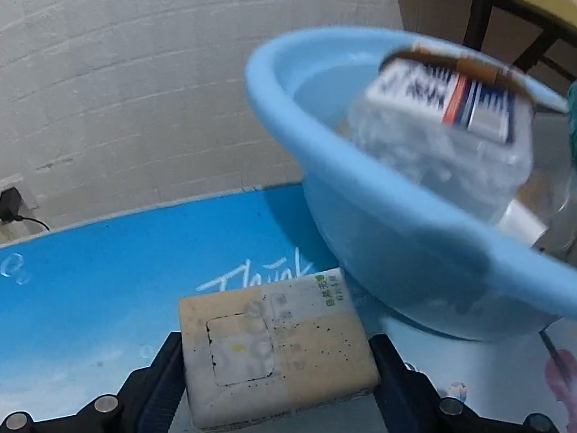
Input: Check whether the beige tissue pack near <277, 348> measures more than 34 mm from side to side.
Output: yes
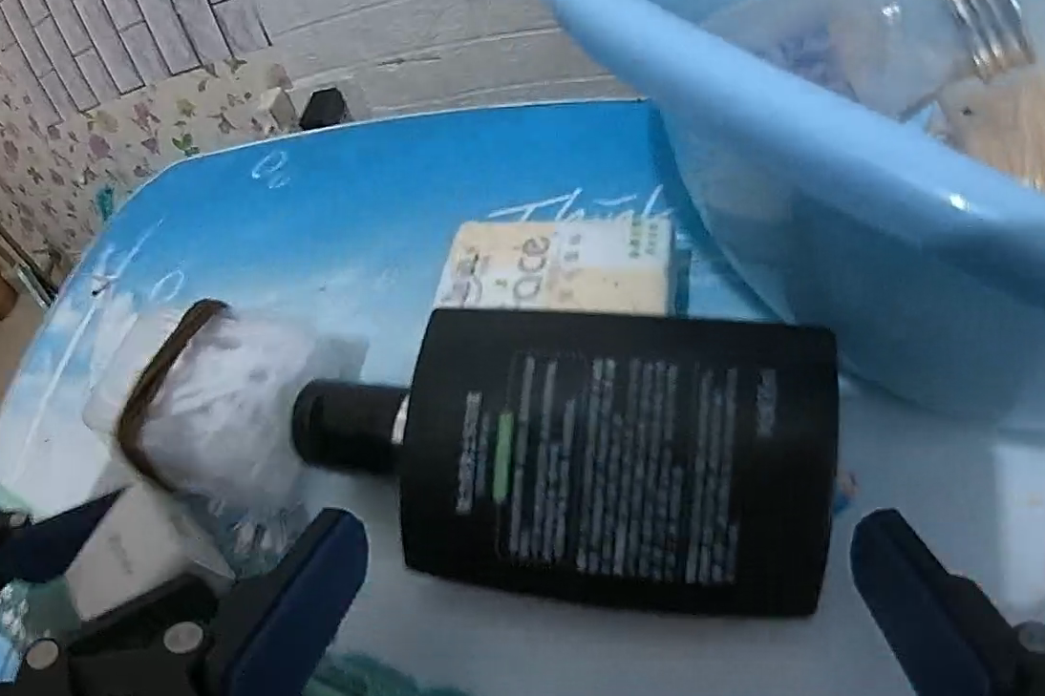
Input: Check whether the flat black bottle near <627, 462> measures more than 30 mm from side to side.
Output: yes
